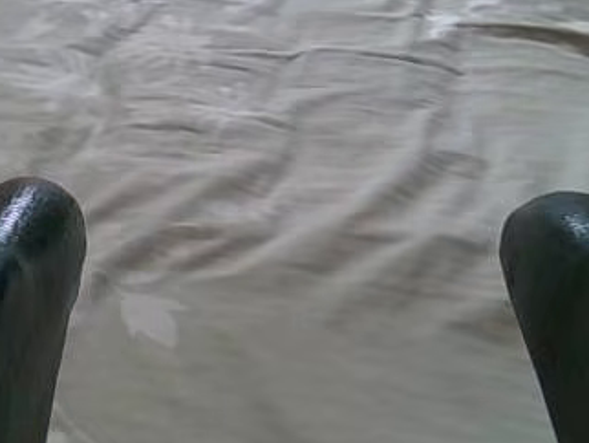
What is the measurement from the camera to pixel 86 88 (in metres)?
0.542

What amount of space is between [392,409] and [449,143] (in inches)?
9.57

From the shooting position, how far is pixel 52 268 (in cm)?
8.9

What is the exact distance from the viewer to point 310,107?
56.0 cm

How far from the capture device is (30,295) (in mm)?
79

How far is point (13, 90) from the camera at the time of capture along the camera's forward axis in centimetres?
52.6

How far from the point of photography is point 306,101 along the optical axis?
22.19 inches

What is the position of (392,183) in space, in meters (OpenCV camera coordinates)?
(0.064, -0.026, 0.497)

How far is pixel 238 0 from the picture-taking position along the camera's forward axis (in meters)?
0.678

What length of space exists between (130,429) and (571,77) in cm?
49.1

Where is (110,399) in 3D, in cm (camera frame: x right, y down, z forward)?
(-8.7, 8.3, 34.5)

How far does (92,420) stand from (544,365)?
0.913ft

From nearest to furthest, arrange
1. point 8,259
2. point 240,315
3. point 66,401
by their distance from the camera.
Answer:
point 8,259 → point 66,401 → point 240,315

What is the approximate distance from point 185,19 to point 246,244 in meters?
0.292

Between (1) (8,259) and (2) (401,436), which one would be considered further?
(2) (401,436)

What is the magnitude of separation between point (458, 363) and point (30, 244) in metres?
0.335

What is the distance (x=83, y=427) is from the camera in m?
0.333

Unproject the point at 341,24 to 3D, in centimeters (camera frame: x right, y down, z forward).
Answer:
(4.1, -17.9, 66.7)

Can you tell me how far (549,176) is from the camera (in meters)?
0.527

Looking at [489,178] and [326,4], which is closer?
[489,178]

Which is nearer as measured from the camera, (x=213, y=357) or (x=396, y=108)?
(x=213, y=357)

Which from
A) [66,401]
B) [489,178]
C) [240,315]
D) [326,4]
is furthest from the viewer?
[326,4]

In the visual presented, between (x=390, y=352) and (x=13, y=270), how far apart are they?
1.082 ft
